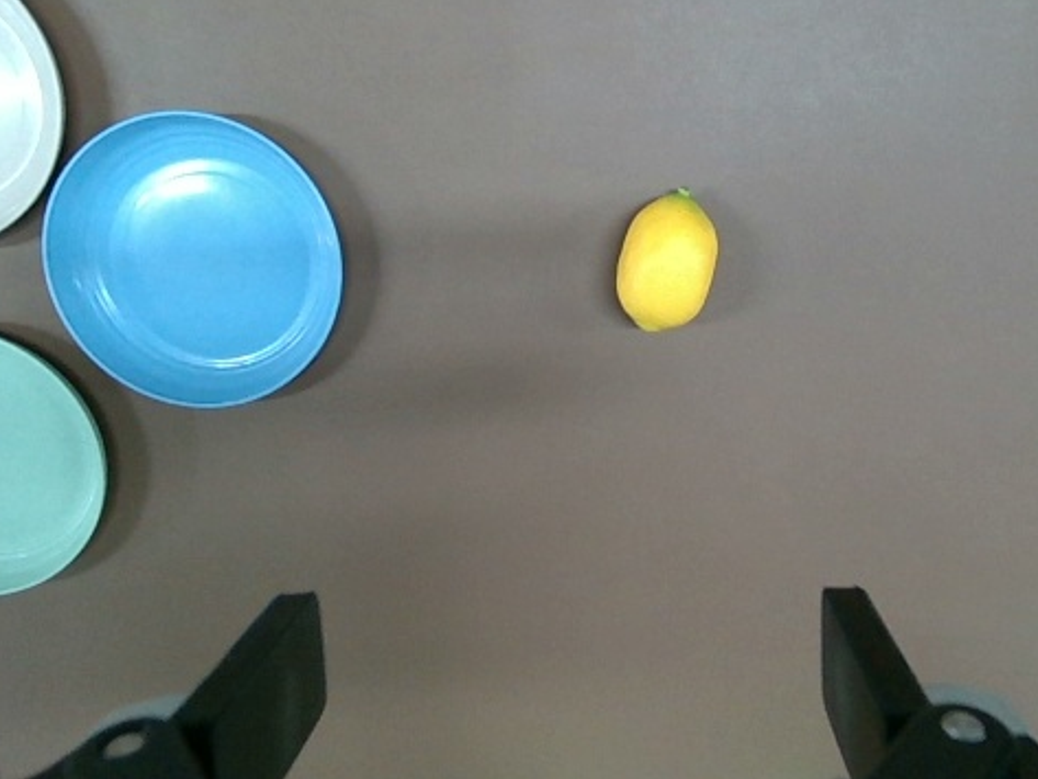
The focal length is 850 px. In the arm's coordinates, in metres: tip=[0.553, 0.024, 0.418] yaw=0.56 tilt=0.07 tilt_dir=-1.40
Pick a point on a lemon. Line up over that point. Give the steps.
Lemon: pixel (666, 266)
Going straight down, the gripper lands at: (625, 275)
Gap right in the image ~ 0.026 m
Gap up in the image ~ 0.007 m
Image right, in the arm's axes = (cos(yaw), sin(yaw)) = (cos(0.56), sin(0.56)) = (0.847, 0.531)
Image up, in the arm's axes = (-sin(yaw), cos(yaw)) = (-0.531, 0.847)
Move = gap right * image right + gap up * image up = 0.026 * (0.847, 0.531) + 0.007 * (-0.531, 0.847) = (0.018, 0.020) m
New position = tip + move = (0.553, 0.024) + (0.018, 0.020) = (0.571, 0.044) m
Length of the move = sqrt(0.018**2 + 0.020**2) = 0.027 m
Lined up already (within 0.02 m)? 0.027 >= 0.02, so no
